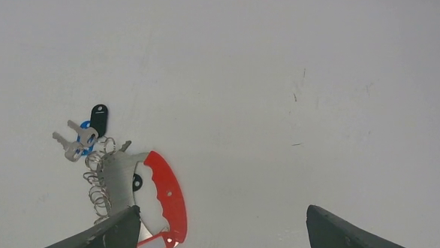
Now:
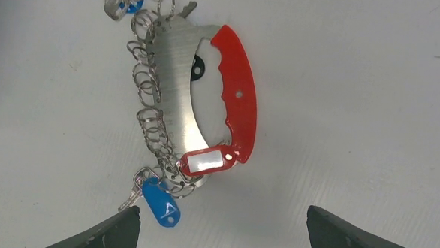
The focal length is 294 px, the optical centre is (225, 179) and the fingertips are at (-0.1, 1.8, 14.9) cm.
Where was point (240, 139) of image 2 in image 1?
[176, 225]
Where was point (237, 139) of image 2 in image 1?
[174, 225]
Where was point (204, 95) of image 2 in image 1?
[144, 200]
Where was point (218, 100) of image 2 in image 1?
[155, 201]
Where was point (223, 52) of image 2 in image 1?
[153, 168]
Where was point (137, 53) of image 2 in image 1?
[91, 180]
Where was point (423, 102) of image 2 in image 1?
[295, 173]
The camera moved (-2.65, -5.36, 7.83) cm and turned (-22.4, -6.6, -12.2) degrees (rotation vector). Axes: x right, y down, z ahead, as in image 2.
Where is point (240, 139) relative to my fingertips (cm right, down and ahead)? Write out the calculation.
Same point in image 1: (176, 225)
Lens distortion: small
Corrected for the turn = (176, 225) rotated by (22.4, 6.6, 12.2) degrees = (214, 101)
Parallax in y = 101 − 139 = -38 px
Pixels from centre = 101 − 179 = -78 px
Depth = (focal length × move down − pixels from centre × move ahead) ÷ parallax = (294 × (-5.36) − (-78) × 7.83) ÷ (-38) = (-1575.84 − (-610.74)) ÷ (-38) = -965.1 ÷ (-38) = 25.4 cm
Right of the camera = (x − centre x) × depth ÷ focal length = (240 − 225) × 25.4 ÷ 294 = 1.3 cm
Down from the camera = (y − centre y) × depth ÷ focal length = (139 − 179) × 25.4 ÷ 294 = -3.5 cm
From the fingertips = (right, down, depth) − fingertips = (1.3, -3.5, 25.4) − (-0.1, 1.8, 14.9) = (1.4, -5.3, 10.5) cm
If I closed now, would that point be between the fingertips? no
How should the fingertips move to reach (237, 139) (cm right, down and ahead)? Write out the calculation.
Same point in image 1: (174, 225)
Lens distortion: small
Corrected for the turn = (174, 225) rotated by (22.4, 6.6, 12.2) degrees = (212, 101)
Parallax in y = 101 − 139 = -38 px
Pixels from centre = 101 − 179 = -78 px
Depth = (focal length × move down − pixels from centre × move ahead) ÷ parallax = (294 × (-5.36) − (-78) × 7.83) ÷ (-38) = (-1575.84 − (-610.74)) ÷ (-38) = -965.1 ÷ (-38) = 25.4 cm
Right of the camera = (x − centre x) × depth ÷ focal length = (237 − 225) × 25.4 ÷ 294 = 1.0 cm
Down from the camera = (y − centre y) × depth ÷ focal length = (139 − 179) × 25.4 ÷ 294 = -3.5 cm
From the fingertips = (right, down, depth) − fingertips = (1.0, -3.5, 25.4) − (-0.1, 1.8, 14.9) = (1.1, -5.3, 10.5) cm
If I closed now, would that point be between the fingertips? no
